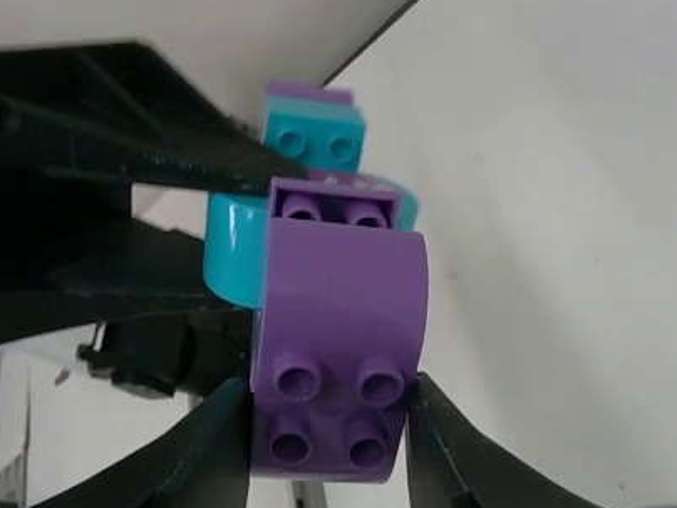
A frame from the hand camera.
For this image, determine the depth of the purple lego @ x=341, y=336. Answer in cm.
12.9
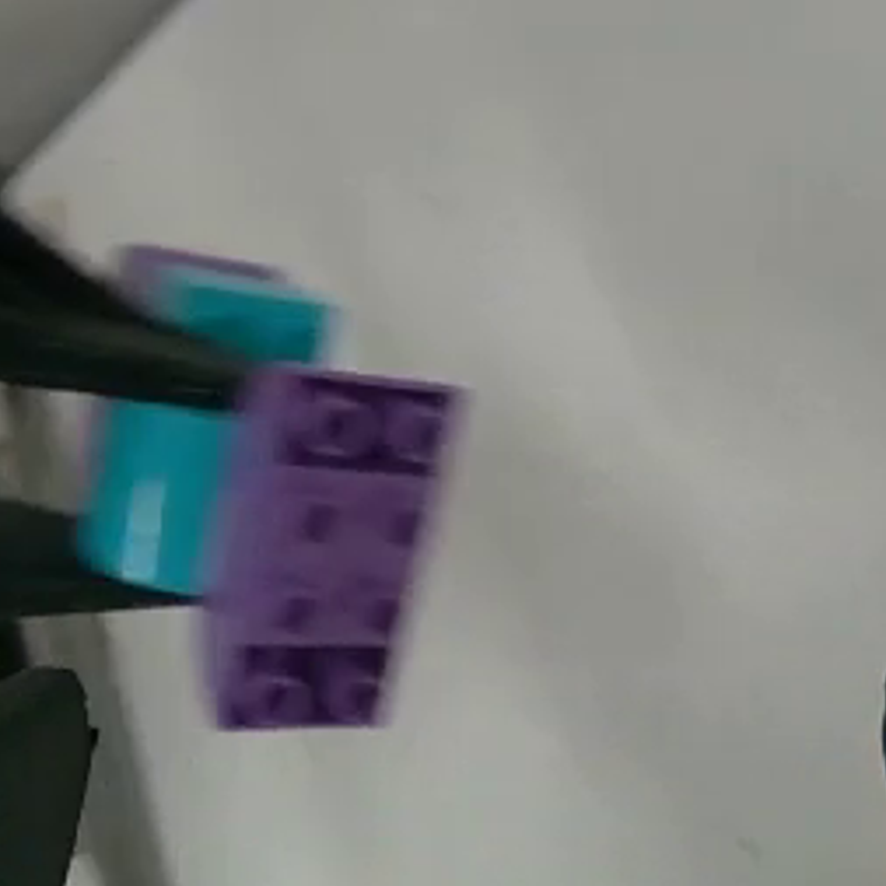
For this image, determine the depth of the purple brick @ x=341, y=450. Answer in cm.
22.0
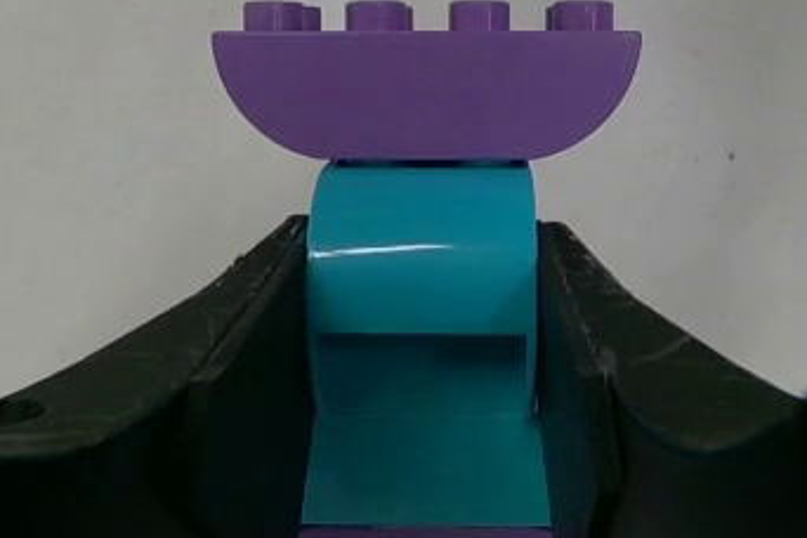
For this image, determine the depth of the purple lego @ x=371, y=90. Answer in cm.
13.7
